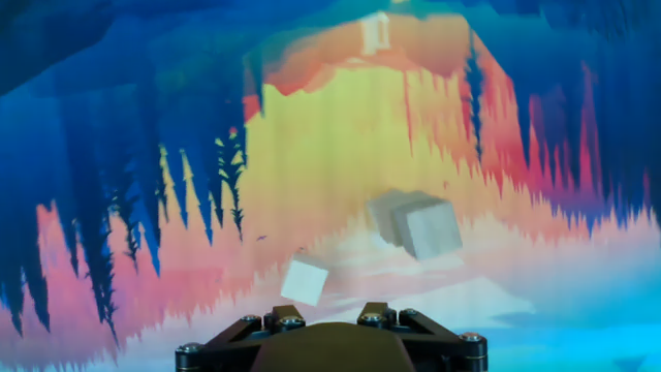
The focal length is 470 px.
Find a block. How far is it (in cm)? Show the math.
Pixel: (306, 277)
Opposite edges: (287, 273), (323, 285)
Size in the image = sqrt((323 - 287)^2 + (285 - 273)^2) = 38 px
Physical size: about 3.0 cm
Depth = focal length * physical size / size in the image = 470 * 3.0 / 38 = 37.1 cm
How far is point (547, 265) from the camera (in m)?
0.418
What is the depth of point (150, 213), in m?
0.376
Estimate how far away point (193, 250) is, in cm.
38.3
